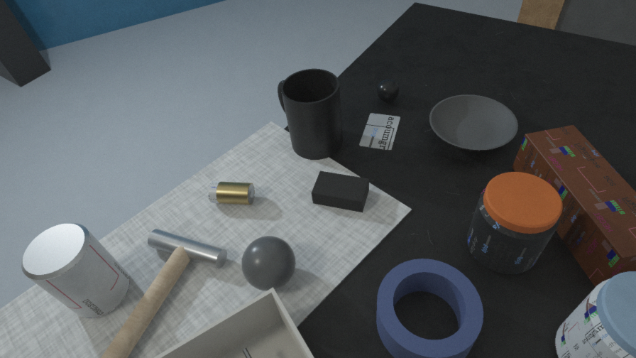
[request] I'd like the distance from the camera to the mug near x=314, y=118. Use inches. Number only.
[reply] 23.1
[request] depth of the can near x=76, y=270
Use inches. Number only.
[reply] 17.2
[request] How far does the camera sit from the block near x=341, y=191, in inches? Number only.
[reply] 22.4
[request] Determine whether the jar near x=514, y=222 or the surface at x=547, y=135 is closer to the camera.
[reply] jar near x=514, y=222
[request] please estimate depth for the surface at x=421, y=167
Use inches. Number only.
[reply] 24.6
